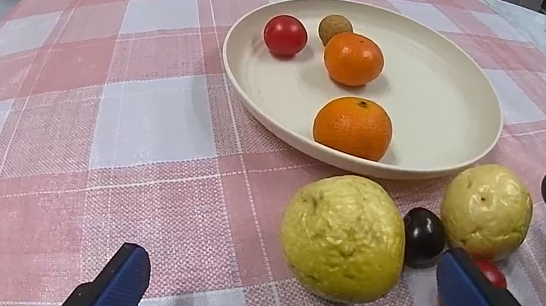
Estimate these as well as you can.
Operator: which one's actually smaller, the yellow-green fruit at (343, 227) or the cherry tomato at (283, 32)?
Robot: cherry tomato
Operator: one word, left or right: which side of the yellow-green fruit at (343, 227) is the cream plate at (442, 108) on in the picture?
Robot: right
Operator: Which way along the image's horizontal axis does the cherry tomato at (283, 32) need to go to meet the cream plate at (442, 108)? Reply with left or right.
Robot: right
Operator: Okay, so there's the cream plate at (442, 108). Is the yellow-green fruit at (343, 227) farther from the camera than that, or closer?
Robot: closer
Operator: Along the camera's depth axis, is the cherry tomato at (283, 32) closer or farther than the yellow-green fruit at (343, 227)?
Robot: farther
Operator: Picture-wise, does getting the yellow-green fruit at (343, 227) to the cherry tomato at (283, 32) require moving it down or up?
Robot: up
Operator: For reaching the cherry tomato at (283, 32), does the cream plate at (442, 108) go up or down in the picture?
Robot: up
